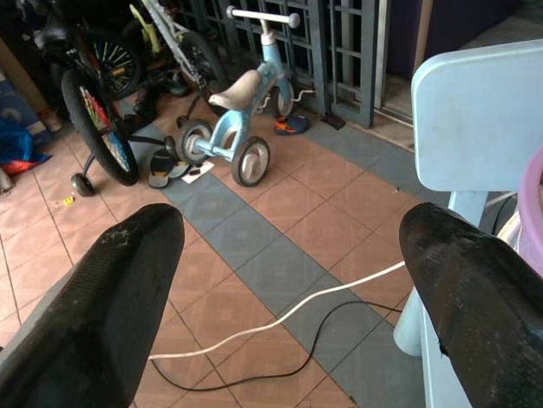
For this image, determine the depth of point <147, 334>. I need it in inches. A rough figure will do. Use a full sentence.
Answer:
Seen from the camera, point <147, 334> lies at a depth of 3in.
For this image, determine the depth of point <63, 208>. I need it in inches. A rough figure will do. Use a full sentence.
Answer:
Seen from the camera, point <63, 208> lies at a depth of 54in.
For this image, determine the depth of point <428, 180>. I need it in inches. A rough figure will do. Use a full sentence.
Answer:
Seen from the camera, point <428, 180> lies at a depth of 19in.
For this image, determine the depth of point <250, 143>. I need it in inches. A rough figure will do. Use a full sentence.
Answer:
Seen from the camera, point <250, 143> lies at a depth of 46in.
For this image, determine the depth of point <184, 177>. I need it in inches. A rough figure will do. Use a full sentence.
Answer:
Seen from the camera, point <184, 177> lies at a depth of 54in.
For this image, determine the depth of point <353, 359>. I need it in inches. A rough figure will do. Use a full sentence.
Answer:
Seen from the camera, point <353, 359> lies at a depth of 33in.
